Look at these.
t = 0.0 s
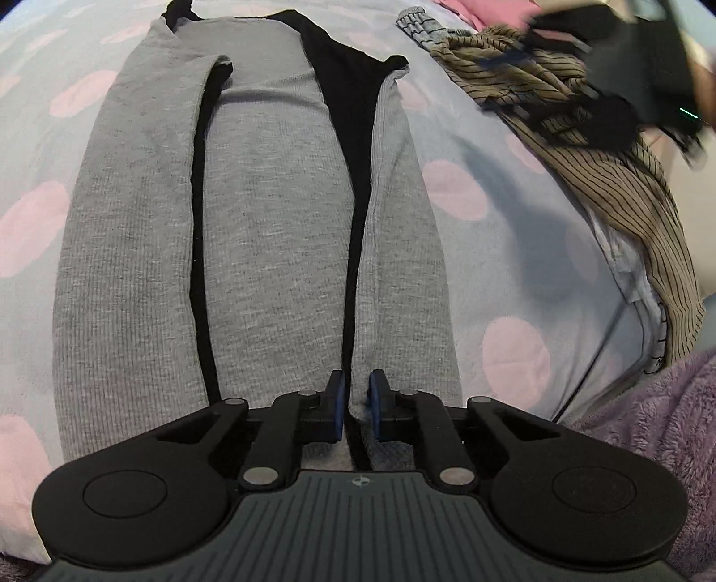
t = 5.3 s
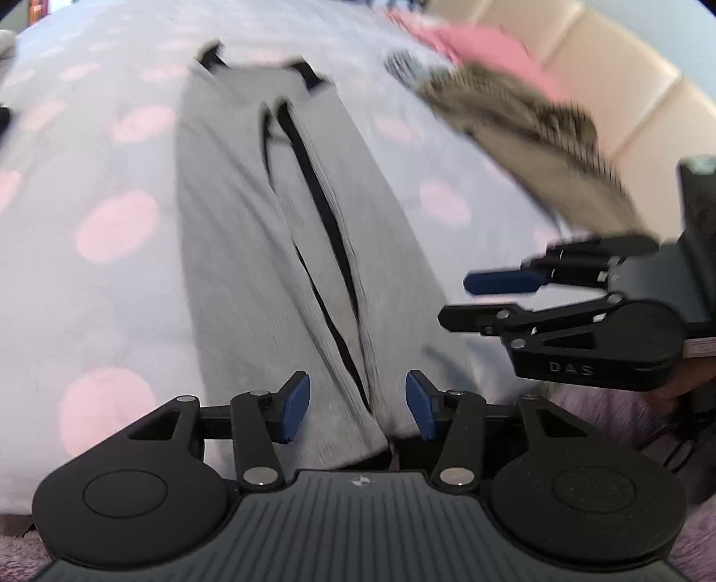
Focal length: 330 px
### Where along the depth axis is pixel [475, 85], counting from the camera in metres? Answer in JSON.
{"result_m": 0.507}

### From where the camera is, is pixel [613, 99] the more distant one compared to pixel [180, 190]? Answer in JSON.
{"result": true}

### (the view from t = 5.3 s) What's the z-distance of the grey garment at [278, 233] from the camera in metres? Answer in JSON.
{"result_m": 0.242}

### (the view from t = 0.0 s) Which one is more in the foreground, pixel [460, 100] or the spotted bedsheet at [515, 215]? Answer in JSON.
{"result": "spotted bedsheet at [515, 215]"}

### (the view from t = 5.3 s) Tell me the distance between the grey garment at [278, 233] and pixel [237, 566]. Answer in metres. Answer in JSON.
{"result_m": 0.228}

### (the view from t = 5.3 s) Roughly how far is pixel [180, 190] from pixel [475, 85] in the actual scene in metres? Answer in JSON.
{"result_m": 0.547}

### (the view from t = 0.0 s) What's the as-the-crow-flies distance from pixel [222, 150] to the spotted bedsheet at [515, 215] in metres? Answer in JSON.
{"result_m": 0.256}

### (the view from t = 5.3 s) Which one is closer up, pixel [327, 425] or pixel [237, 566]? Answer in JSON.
{"result": "pixel [237, 566]"}

